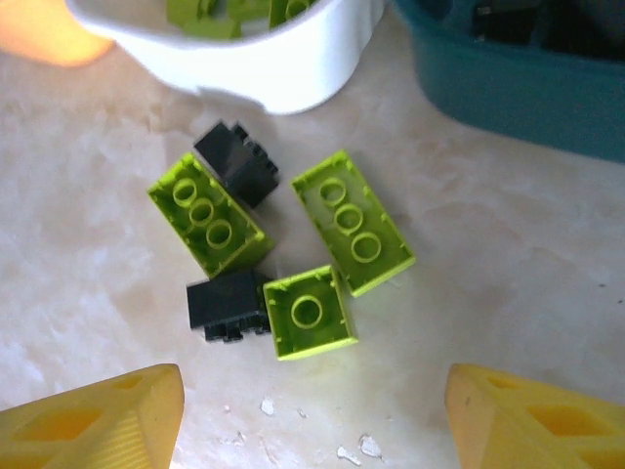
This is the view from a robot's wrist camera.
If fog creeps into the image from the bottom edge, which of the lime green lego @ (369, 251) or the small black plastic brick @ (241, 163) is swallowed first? The lime green lego.
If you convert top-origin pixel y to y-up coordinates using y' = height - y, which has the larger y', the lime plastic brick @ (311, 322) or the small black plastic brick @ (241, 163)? The small black plastic brick.
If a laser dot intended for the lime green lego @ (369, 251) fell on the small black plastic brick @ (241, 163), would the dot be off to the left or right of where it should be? Left.
